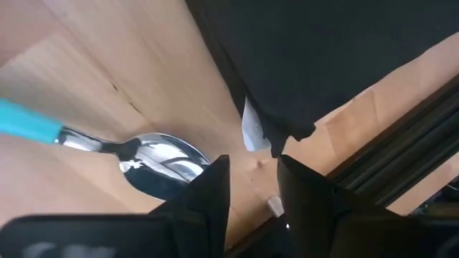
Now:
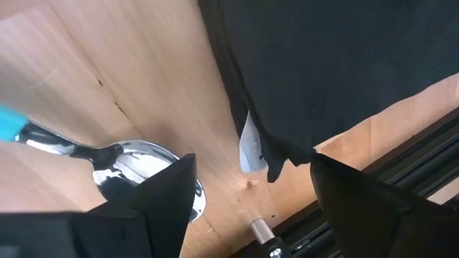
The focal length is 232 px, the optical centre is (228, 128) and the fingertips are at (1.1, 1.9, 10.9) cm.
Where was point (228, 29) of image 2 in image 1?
[217, 23]
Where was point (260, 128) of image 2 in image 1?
[259, 110]
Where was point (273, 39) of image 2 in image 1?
[260, 26]
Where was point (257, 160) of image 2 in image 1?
[260, 140]
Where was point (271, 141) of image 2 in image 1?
[271, 121]
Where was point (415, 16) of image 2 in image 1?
out of view
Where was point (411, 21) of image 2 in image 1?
out of view
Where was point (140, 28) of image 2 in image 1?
[140, 33]
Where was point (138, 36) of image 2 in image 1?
[139, 41]
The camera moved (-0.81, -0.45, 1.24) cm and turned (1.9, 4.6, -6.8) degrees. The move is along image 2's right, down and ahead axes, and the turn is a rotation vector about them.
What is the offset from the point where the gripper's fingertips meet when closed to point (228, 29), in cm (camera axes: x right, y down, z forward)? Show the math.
Same point in image 1: (217, 23)
Lens distortion: small
Without the rotation = (217, 23) rotated by (-1.9, -4.6, 6.8) degrees = (211, 30)
Shift in x = 211 - 228 = -17 px
Pixels from centre = 211 - 228 = -17 px
Depth = (focal length * move right - pixels from centre * move ahead) / shift = (232 * (-0.81) - (-17) * 1.24) / (-17) = (-187.92 - (-21.08)) / (-17) = -166.84 / (-17) = 9.8 cm
Right of the camera = (x - centre x) * depth / focal length = (228 - 228) * 9.8 / 232 = 0.0 cm
Down from the camera = (y - centre y) * depth / focal length = (29 - 128) * 9.8 / 232 = -4.2 cm
From the fingertips = (right, down, depth) - fingertips = (0.0, -4.2, 9.8) - (1.1, 1.9, 10.9) = (-1.1, -6.1, -1.1) cm
If I closed now, would that point be between the fingertips? no
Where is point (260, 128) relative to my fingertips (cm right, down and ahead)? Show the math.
Same point in image 1: (259, 110)
Lens distortion: small
Without the rotation = (259, 110) rotated by (-1.9, -4.6, 6.8) degrees = (242, 120)
Shift in x = 242 - 260 = -18 px
Pixels from centre = 242 - 228 = 14 px
Depth = (focal length * move right - pixels from centre * move ahead) / shift = (232 * (-0.81) - 14 * 1.24) / (-18) = (-187.92 - 17.36) / (-18) = -205.28 / (-18) = 11.4 cm
Right of the camera = (x - centre x) * depth / focal length = (260 - 228) * 11.4 / 232 = 1.6 cm
Down from the camera = (y - centre y) * depth / focal length = (128 - 128) * 11.4 / 232 = 0.0 cm
From the fingertips = (right, down, depth) - fingertips = (1.6, 0.0, 11.4) - (1.1, 1.9, 10.9) = (0.5, -1.9, 0.5) cm
If I closed now, would that point be between the fingertips? maybe
